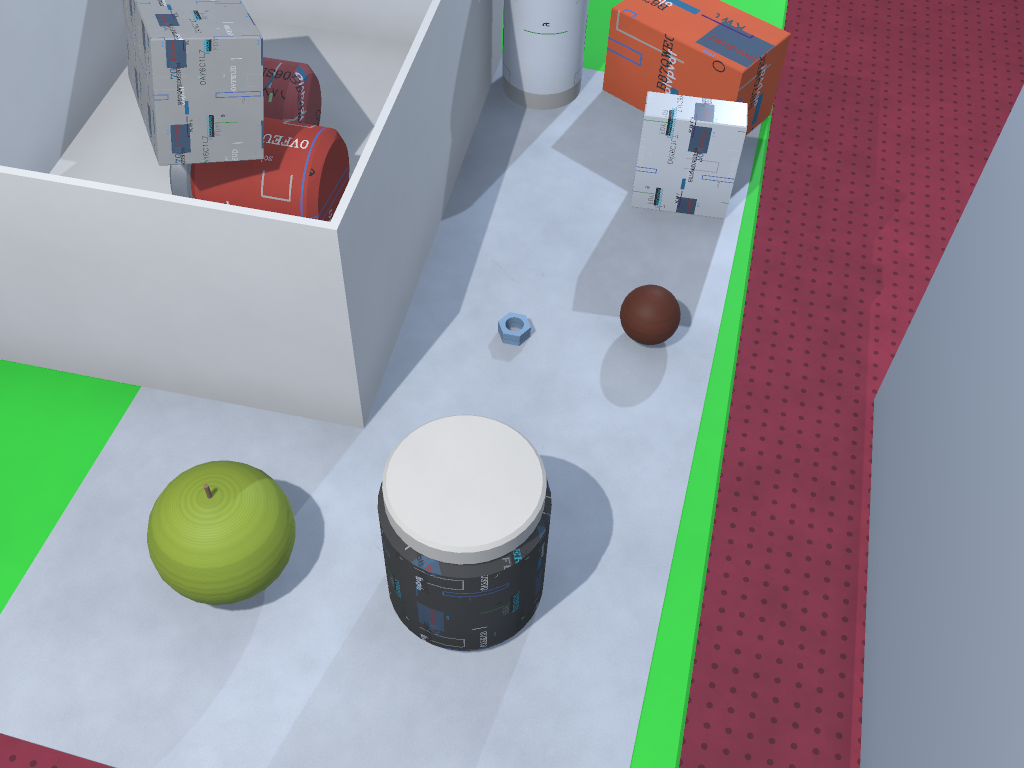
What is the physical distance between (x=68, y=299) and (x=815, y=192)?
1.393 m

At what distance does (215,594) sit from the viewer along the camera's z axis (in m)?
0.563

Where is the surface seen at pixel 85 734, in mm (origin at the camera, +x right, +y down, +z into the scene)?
(-218, 179, 554)

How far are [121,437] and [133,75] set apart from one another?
0.245 meters

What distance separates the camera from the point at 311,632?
23.31 inches

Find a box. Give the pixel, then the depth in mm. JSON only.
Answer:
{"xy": [688, 154], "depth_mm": 763}

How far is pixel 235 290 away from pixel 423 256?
0.615ft

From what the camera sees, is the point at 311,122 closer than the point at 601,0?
Yes

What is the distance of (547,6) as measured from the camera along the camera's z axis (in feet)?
2.637

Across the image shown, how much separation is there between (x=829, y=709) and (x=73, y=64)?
3.319 ft

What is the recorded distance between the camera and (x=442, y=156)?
0.760 meters

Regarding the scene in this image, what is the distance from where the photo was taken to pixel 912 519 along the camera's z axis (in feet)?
3.894

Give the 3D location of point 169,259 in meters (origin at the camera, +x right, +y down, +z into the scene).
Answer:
(-0.186, -0.068, 0.589)

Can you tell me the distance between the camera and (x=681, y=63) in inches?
32.34

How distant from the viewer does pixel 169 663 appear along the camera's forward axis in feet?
1.899

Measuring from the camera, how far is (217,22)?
0.648 metres

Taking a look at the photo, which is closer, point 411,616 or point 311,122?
point 411,616

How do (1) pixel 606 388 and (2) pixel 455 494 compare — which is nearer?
(2) pixel 455 494
